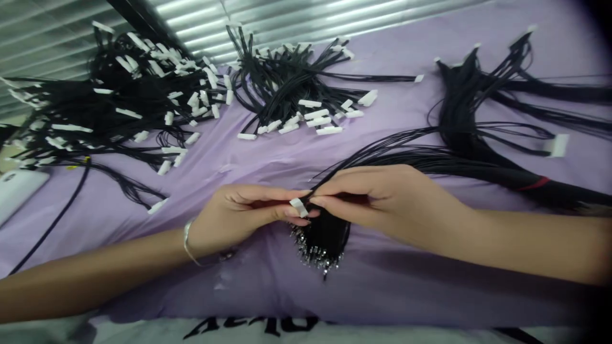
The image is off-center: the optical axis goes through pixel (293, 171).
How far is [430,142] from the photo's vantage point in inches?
7.59

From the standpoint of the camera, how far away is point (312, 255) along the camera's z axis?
15.3cm

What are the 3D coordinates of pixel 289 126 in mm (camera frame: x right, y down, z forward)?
(-6, -91, 230)

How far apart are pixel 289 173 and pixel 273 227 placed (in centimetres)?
8.9

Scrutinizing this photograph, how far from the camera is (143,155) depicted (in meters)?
0.272

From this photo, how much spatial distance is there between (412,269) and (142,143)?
0.465 metres

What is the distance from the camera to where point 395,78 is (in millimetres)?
248

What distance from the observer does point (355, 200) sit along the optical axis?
4.77 inches

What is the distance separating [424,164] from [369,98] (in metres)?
0.151

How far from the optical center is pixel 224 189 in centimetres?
13.6

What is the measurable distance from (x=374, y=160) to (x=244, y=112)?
0.251m

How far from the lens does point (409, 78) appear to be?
0.795 ft

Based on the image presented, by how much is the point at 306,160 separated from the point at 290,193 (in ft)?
0.290

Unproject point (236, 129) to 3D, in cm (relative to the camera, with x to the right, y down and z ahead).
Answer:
(-9.9, -9.5, 25.9)

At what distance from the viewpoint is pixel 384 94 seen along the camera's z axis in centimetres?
23.7

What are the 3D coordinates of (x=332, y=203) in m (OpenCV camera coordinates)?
(0.032, 0.035, 0.123)

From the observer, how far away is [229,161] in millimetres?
219
